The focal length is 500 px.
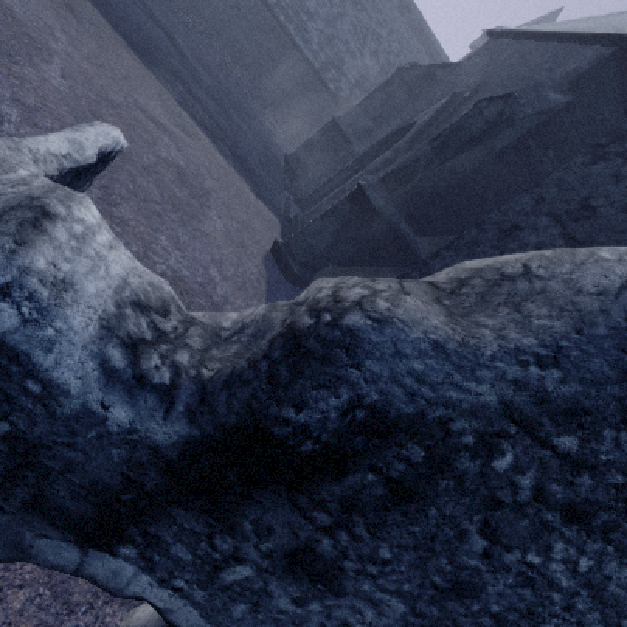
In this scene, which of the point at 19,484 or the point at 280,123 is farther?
the point at 280,123

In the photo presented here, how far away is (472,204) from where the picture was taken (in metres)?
10.6

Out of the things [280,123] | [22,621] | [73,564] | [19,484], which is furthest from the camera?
[280,123]

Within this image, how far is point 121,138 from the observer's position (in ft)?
10.4

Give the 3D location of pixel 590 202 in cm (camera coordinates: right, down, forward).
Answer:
(394, -161, 725)

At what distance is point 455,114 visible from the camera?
12053 millimetres

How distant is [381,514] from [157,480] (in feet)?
2.42

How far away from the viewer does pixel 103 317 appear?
1.64 metres

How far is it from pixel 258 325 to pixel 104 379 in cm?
69

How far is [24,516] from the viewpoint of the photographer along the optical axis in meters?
1.67

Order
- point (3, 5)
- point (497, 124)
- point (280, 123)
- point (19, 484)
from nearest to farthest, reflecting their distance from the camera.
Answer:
point (19, 484)
point (3, 5)
point (497, 124)
point (280, 123)

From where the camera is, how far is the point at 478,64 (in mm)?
13708

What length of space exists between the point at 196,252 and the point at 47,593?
5089mm

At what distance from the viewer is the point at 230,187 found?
35.2 ft

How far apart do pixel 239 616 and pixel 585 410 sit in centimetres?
142

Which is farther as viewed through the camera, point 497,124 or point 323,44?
point 323,44

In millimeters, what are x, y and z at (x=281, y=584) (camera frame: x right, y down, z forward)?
(-121, 963, 1844)

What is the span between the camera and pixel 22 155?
2.07 metres

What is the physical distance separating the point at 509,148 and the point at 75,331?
33.6 feet

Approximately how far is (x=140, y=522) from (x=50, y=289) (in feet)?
2.78

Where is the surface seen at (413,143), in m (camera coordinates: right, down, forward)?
(2.47, -4.29, 12.33)

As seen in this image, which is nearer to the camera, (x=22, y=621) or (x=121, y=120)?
(x=22, y=621)

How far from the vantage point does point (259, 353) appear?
1680 millimetres
